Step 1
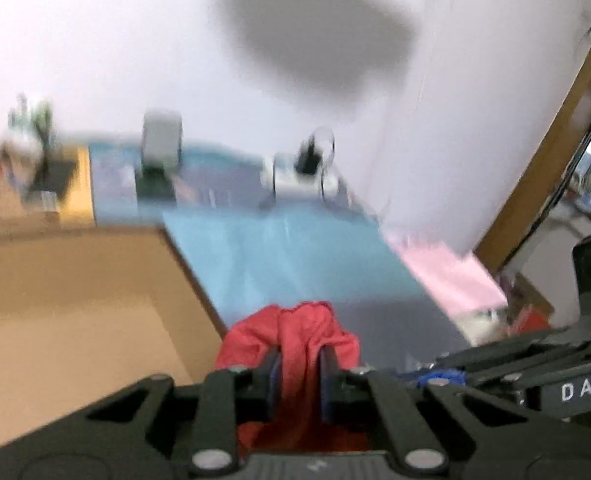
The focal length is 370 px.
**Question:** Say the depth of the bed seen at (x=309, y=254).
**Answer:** 62.1 centimetres

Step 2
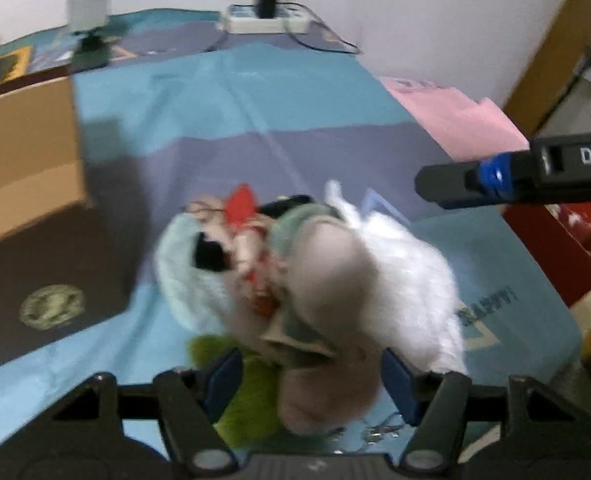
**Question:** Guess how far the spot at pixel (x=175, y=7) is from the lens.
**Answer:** 56.3 centimetres

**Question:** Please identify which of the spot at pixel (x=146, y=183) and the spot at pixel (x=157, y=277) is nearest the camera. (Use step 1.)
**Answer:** the spot at pixel (x=157, y=277)

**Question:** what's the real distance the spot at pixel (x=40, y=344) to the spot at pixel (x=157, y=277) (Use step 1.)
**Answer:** 15.7 centimetres

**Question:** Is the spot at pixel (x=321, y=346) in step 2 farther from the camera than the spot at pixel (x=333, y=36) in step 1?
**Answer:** no

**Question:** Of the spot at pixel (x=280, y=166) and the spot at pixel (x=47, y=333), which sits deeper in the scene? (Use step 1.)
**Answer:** the spot at pixel (x=280, y=166)

